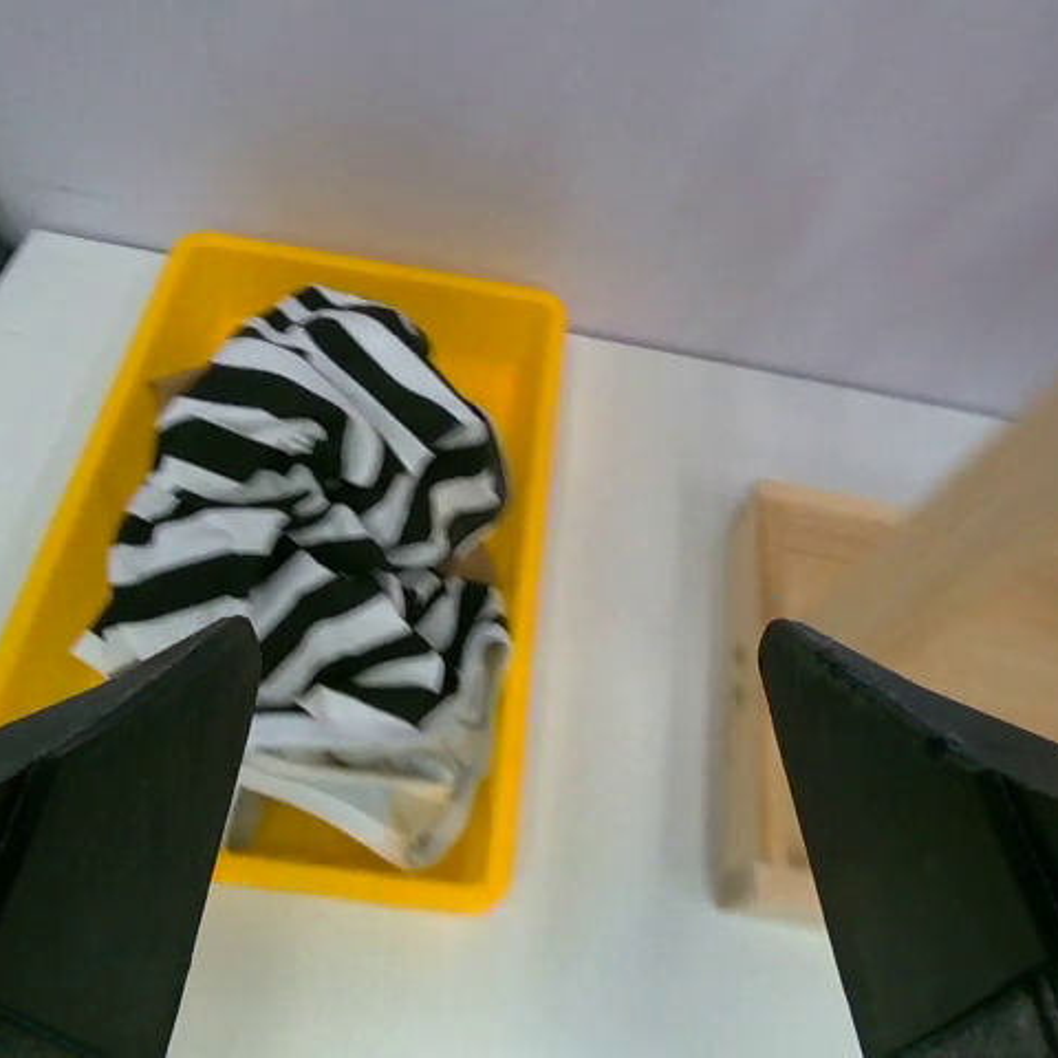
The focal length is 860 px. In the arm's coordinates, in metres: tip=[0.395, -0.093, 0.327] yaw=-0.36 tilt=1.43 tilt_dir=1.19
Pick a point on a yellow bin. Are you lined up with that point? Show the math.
Yellow bin: at (497, 336)
Where the gripper would land if it went straight down: (429, 899)
Offset right in the picture ≈ 0.021 m
Offset up in the picture ≈ 0.349 m
Picture right, in the arm's axes = (cos(yaw), sin(yaw)) = (cos(-0.36), sin(-0.36)) = (0.936, -0.352)
Picture up, in the arm's axes = (-sin(yaw), cos(yaw)) = (0.352, 0.936)
Move = offset right × picture right + offset up × picture up = 0.021 × (0.936, -0.352) + 0.349 × (0.352, 0.936) = (0.143, 0.319) m
New position = tip + move = (0.395, -0.093) + (0.143, 0.319) = (0.538, 0.226) m
Distance to move = √(0.143² + 0.319²) = 0.350 m
Lined up (within 0.02 m)? 0.350 ≥ 0.02, so no
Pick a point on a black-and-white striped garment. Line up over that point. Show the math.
Black-and-white striped garment: at (327, 472)
Where the gripper would land if it went straight down: (429, 899)
Offset right in the picture ≈ -0.061 m
Offset up in the picture ≈ 0.167 m
Picture right, in the arm's axes = (cos(yaw), sin(yaw)) = (cos(-0.36), sin(-0.36)) = (0.936, -0.352)
Picture up, in the arm's axes = (-sin(yaw), cos(yaw)) = (0.352, 0.936)
Move = offset right × picture right + offset up × picture up = -0.061 × (0.936, -0.352) + 0.167 × (0.352, 0.936) = (0.002, 0.178) m
New position = tip + move = (0.395, -0.093) + (0.002, 0.178) = (0.397, 0.085) m
Distance to move = √(0.002² + 0.178²) = 0.178 m
Lined up already (within 0.02 m)? 0.178 ≥ 0.02, so no
